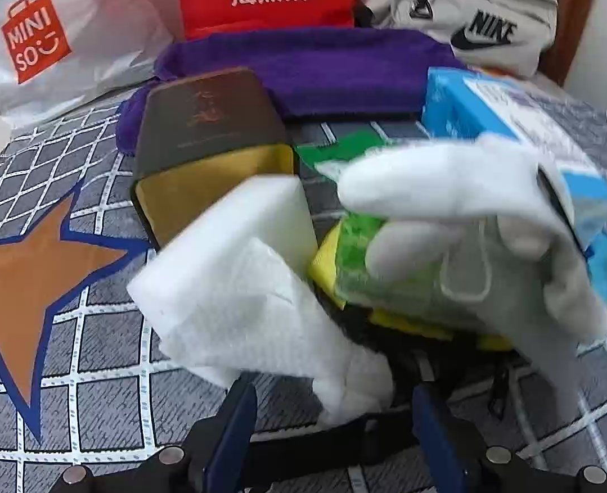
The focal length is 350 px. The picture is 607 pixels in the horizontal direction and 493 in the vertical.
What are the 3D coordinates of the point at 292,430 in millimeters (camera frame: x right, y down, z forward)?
(-6, 74, 127)

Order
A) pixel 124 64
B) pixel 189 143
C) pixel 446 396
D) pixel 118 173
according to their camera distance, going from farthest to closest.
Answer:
pixel 124 64 → pixel 118 173 → pixel 189 143 → pixel 446 396

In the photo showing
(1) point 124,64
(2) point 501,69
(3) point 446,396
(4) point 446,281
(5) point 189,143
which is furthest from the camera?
(2) point 501,69

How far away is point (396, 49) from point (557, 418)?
45.0cm

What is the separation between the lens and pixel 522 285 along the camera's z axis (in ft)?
0.341

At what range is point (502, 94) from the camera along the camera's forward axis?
0.721 feet

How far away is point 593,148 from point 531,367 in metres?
0.351

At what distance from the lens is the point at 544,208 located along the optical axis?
87 mm

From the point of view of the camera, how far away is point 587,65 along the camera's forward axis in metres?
0.478

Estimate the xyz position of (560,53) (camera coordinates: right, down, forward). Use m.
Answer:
(0.542, -0.466, 0.520)

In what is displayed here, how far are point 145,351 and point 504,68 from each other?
1.960 feet

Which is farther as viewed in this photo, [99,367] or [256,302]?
[99,367]

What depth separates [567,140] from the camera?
0.187 meters

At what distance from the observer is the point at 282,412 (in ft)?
0.431

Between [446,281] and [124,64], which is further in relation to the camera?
[124,64]

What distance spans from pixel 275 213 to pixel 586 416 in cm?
18.6

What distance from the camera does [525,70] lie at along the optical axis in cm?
44.4

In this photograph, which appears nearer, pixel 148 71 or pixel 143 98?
pixel 143 98

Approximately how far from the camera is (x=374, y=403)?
0.121 meters

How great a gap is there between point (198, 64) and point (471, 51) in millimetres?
380

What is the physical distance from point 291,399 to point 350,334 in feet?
0.123

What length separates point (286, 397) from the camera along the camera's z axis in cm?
13.6

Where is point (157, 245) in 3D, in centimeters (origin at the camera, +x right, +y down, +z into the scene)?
(-7.8, -0.2, 17.4)
